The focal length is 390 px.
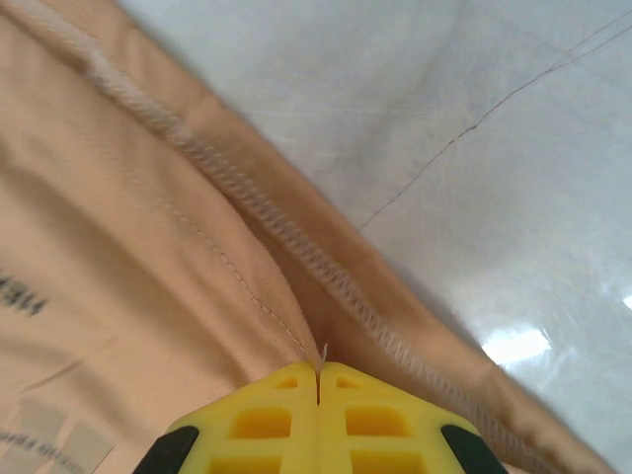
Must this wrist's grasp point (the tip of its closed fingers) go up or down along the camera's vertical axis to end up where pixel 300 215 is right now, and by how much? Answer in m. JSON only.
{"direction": "up", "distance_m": 0.041}

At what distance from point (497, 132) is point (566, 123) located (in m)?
0.014

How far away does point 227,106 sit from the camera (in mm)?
105

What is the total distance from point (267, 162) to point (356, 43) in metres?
0.037

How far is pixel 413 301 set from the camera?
10.6cm

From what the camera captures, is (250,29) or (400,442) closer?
(400,442)

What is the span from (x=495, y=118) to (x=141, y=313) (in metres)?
0.112

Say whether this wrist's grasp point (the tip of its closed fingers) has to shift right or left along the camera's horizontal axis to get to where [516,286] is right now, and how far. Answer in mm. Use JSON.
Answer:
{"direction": "right", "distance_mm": 52}

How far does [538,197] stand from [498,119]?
2.1 cm

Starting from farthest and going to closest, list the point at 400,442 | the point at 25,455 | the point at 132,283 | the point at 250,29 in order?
the point at 25,455
the point at 132,283
the point at 250,29
the point at 400,442

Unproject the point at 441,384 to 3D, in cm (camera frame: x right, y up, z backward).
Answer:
(3.6, -4.1, -10.7)

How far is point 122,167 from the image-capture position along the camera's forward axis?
0.362ft

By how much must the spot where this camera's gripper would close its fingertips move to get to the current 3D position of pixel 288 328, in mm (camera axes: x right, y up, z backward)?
(-8, 10, -16)

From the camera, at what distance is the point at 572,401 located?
0.105 metres

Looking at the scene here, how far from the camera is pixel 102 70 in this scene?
0.358 ft

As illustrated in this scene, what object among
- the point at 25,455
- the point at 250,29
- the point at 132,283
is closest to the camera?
the point at 250,29

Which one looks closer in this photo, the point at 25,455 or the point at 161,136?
the point at 161,136

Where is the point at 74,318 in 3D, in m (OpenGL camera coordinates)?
(-0.077, -0.026, -0.124)

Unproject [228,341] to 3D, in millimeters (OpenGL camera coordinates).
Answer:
(-25, -31, -116)

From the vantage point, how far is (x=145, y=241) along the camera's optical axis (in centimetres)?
11.4

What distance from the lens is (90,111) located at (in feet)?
0.361

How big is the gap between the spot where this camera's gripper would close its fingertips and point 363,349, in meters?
0.021

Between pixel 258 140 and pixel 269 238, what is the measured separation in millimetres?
27

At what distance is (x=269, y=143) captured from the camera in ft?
0.346

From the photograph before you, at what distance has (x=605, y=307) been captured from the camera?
0.314 feet

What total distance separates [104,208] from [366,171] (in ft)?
0.256
